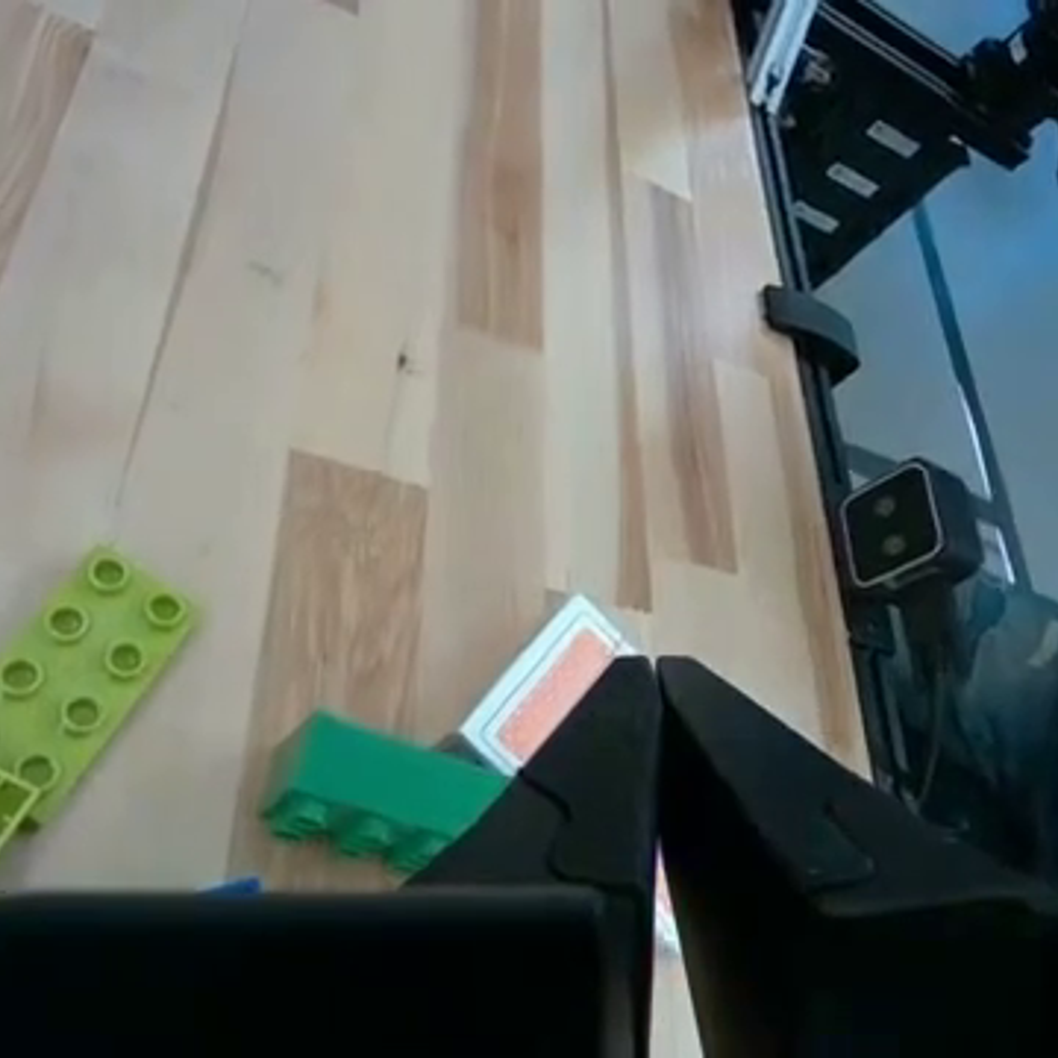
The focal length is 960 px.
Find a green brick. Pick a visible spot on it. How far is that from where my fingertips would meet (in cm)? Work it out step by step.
Where the fingertips would meet: pixel (664, 704), depth ≈ 11.0 cm
Green brick: pixel (377, 794), depth ≈ 23.1 cm
Forward = object depth - fingertip depth = 23.1 - 11.0 = 12.1 cm
Right of the fingertips ≈ -5.8 cm
Down from the fingertips ≈ 4.3 cm
Straight-line distance = √(forward² + right² + down²) = √(12.1² + (-5.8)² + 4.3²) = 14.1 cm
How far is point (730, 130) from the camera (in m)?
0.538
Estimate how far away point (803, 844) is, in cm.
6.4
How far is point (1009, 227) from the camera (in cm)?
302.0
